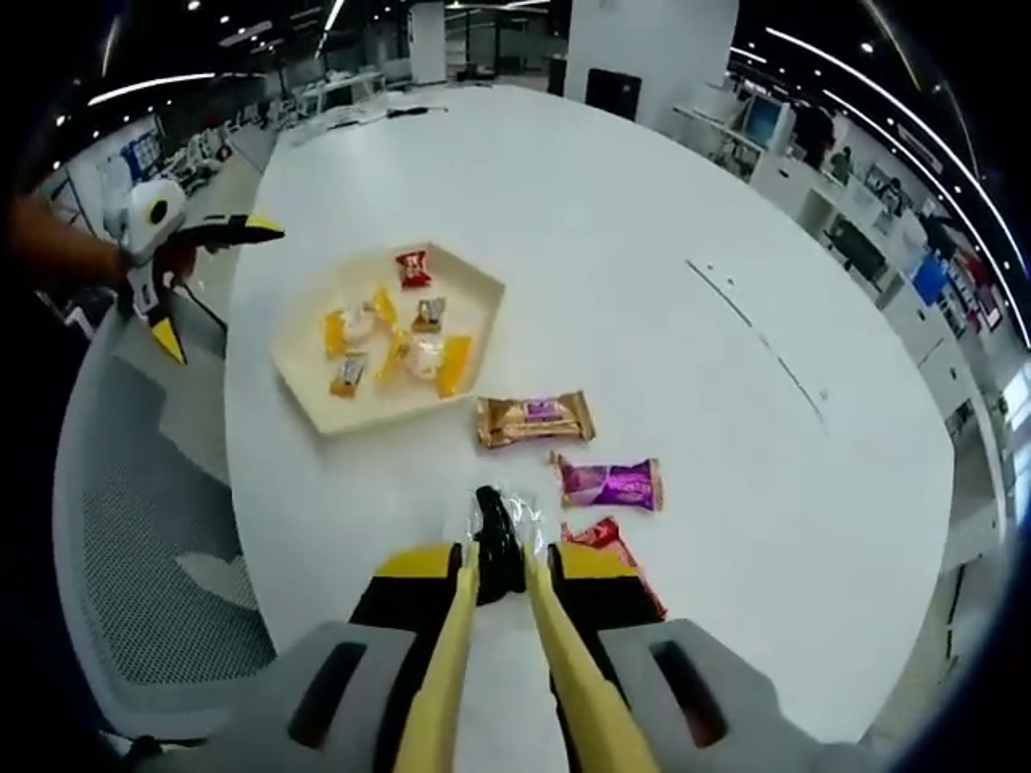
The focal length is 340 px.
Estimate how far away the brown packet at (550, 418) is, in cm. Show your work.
True size: about 8.6 cm
Edges: (476, 423), (591, 416)
Apparent size = sqrt((591 - 476)^2 + (423 - 416)^2) = 115 px
Depth = focal length * true size / apparent size = 340 * 8.6 / 115 = 25.4 cm
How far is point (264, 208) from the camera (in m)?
0.478
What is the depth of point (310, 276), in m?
0.353
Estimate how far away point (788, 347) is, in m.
0.324
